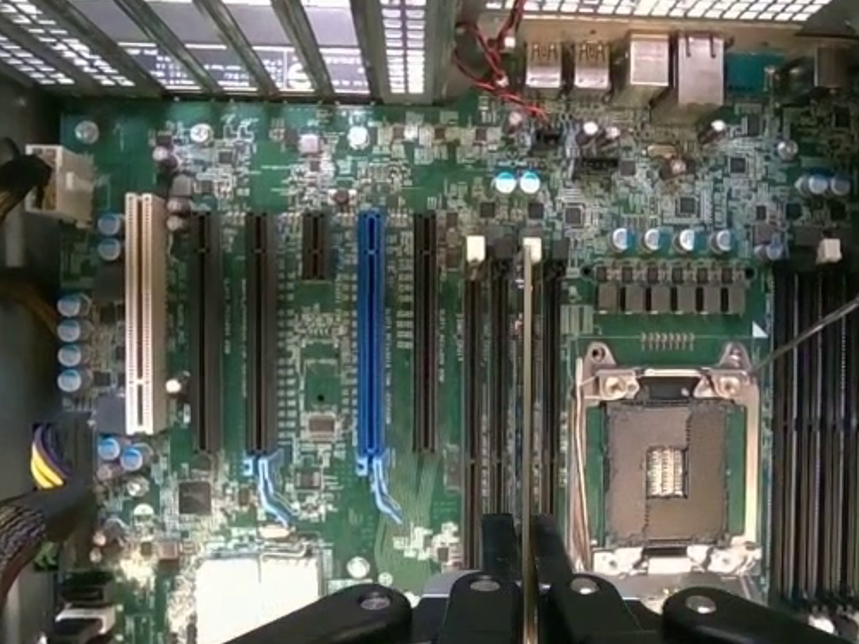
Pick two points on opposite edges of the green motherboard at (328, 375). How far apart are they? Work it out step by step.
Physical span ~ 27.2 cm
Edge pixels: (67, 394), (768, 344)
Span in the image = sqrt((768 - 67)**2 + (394 - 344)**2) = 703 px
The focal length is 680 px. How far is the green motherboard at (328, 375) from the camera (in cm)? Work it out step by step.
Distance from the camera = focal length * physical span / span in the image = 680 * 27.2 / 703 = 26.3 cm
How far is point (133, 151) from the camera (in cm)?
25.2
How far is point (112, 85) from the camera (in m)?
0.24
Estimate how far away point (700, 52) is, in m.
0.24
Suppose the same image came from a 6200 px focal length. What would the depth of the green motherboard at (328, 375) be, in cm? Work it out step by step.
Distance from the camera = focal length * physical span / span in the image = 6200 * 27.2 / 703 = 239.9 cm
